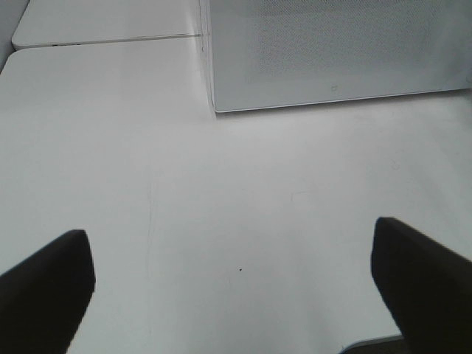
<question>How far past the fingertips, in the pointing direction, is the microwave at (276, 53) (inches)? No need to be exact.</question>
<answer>about 15 inches</answer>
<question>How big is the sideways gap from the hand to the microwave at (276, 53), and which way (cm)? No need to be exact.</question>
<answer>right: 6 centimeters</answer>
